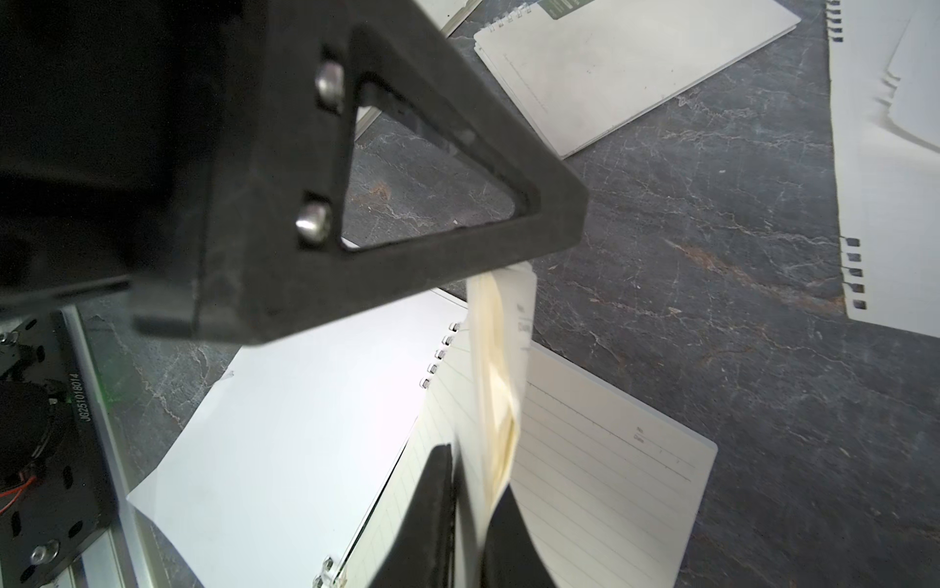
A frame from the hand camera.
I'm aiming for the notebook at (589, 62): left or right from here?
Right
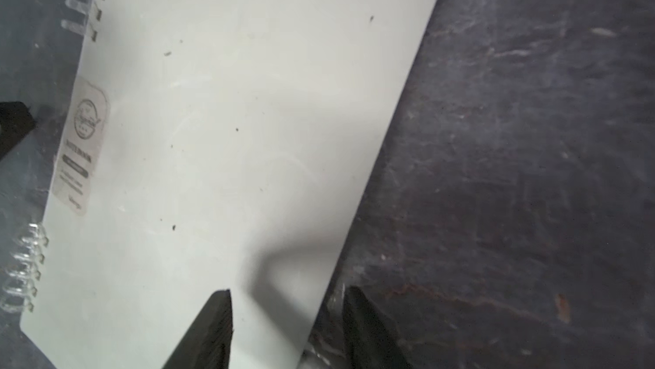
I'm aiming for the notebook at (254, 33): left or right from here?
Left
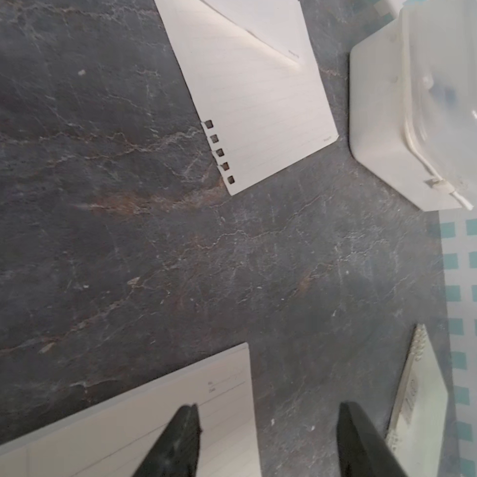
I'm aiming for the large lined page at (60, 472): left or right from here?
Left
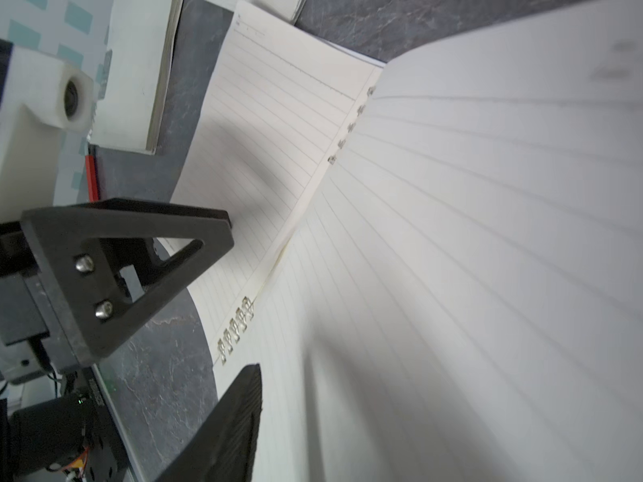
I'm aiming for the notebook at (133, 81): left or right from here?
Left
